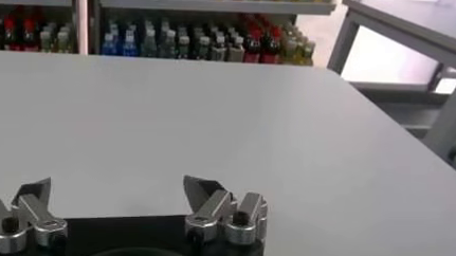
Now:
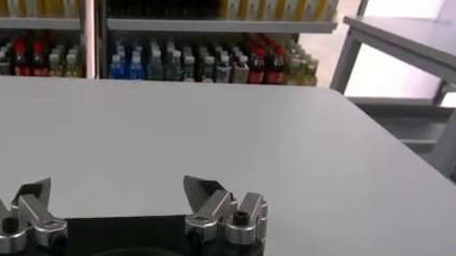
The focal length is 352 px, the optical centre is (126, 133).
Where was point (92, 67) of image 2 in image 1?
[85, 45]
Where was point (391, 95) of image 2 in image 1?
[386, 81]
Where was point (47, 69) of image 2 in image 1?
[37, 47]
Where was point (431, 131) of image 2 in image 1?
[425, 117]
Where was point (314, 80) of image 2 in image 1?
[310, 63]
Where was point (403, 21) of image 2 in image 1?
[403, 4]
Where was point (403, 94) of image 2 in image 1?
[398, 80]
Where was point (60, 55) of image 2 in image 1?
[52, 33]
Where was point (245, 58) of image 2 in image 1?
[241, 39]
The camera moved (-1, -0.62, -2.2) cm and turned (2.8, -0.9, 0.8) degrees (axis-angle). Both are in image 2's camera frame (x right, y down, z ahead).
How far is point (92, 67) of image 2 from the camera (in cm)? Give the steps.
In image 1: (85, 45)
Lens distortion: small
Corrected for the turn = (85, 45) rotated by (-2.8, 0.9, -0.8) degrees = (90, 64)
Disparity in y = 64 - 67 = -3 px, too small to triangulate
Depth by eye: about 132.8 cm
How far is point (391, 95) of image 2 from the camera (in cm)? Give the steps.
In image 1: (386, 81)
Lens distortion: small
Corrected for the turn = (386, 81) rotated by (-2.8, 0.9, -0.8) degrees = (392, 94)
Disparity in x = 392 - 391 = 1 px, too small to triangulate
Depth by eye: about 211.5 cm
